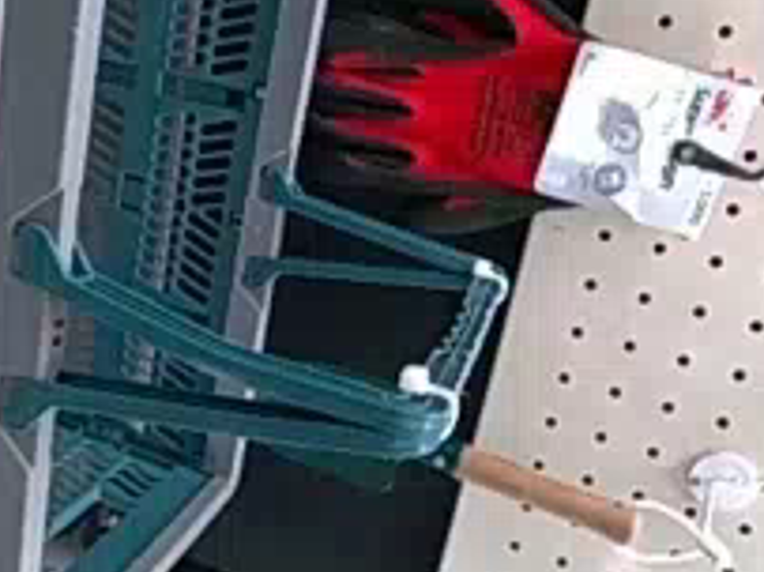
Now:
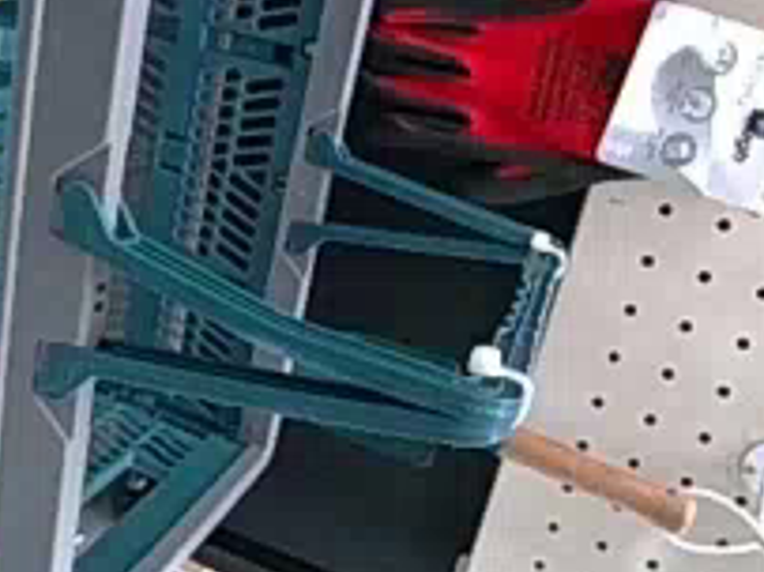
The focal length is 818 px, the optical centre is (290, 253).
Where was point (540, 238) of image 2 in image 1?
[481, 266]
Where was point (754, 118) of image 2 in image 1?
[678, 148]
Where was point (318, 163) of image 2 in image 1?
[271, 200]
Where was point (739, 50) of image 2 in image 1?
[660, 85]
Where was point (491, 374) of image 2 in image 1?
[419, 391]
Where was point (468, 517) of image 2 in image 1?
[435, 541]
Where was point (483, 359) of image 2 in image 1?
[413, 377]
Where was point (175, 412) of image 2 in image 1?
[142, 446]
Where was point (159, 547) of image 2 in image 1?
out of view
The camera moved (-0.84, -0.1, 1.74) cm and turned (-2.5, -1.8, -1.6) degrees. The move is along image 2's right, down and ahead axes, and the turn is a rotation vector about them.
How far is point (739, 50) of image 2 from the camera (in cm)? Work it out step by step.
Match in image 1: (660, 85)
Lens distortion: small
Corrected for the turn = (660, 85) rotated by (2.5, 1.8, 1.6) degrees = (700, 56)
Parallax in x = 700 - 739 = -39 px
Pixels from centre = 700 - 290 = 410 px
Depth = (focal length * move right - pixels from centre * move ahead) / parallax = (818 * (-0.84) - 410 * 1.74) / (-39) = (-687.12 - 713.4) / (-39) = -1400.52 / (-39) = 35.9 cm
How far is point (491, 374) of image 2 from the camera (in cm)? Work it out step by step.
Match in image 1: (419, 391)
Lens distortion: small
Corrected for the turn = (419, 391) rotated by (2.5, 1.8, 1.6) degrees = (441, 359)
Parallax in x = 441 - 491 = -50 px
Pixels from centre = 441 - 290 = 151 px
Depth = (focal length * move right - pixels from centre * move ahead) / parallax = (818 * (-0.84) - 151 * 1.74) / (-50) = (-687.12 - 262.74) / (-50) = -949.86 / (-50) = 19.0 cm
